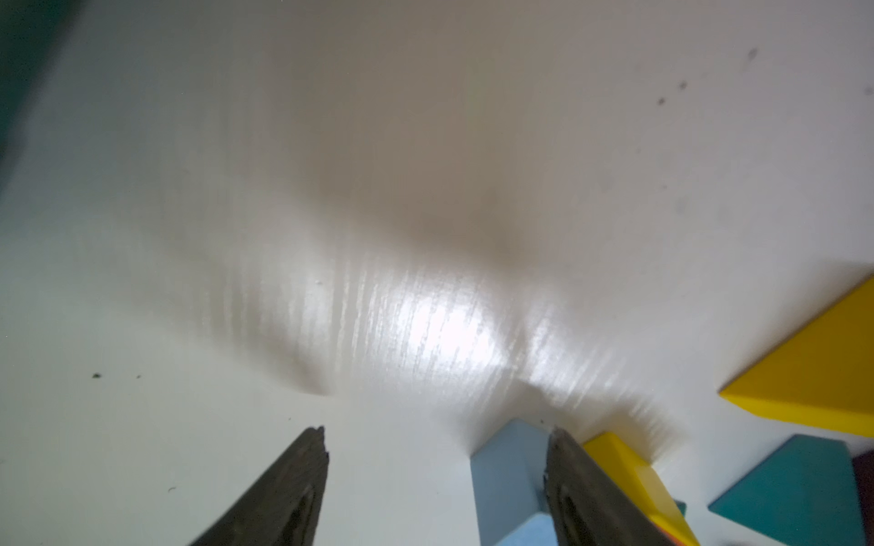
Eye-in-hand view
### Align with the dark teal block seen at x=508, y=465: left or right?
I'd say right.

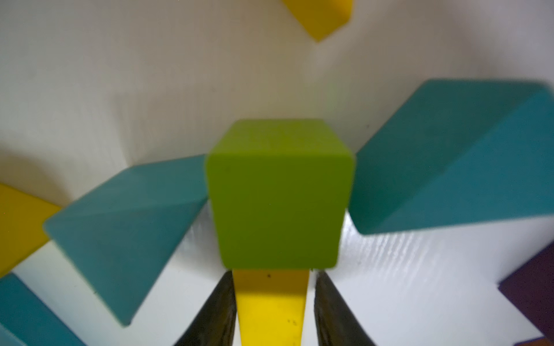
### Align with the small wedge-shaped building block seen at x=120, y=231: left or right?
I'd say left.

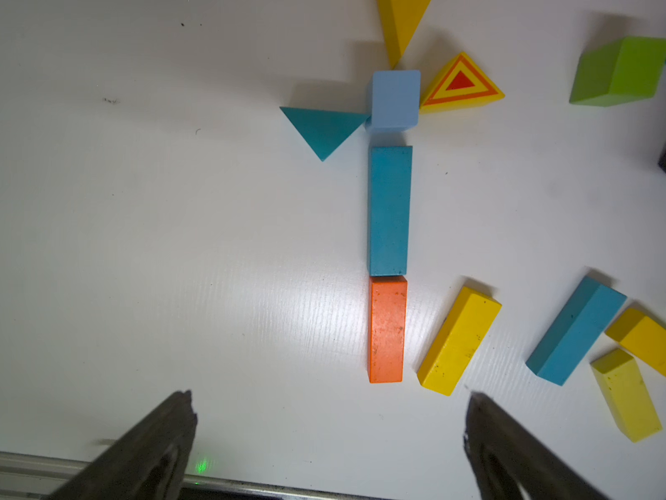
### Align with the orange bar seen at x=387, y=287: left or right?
I'd say right.

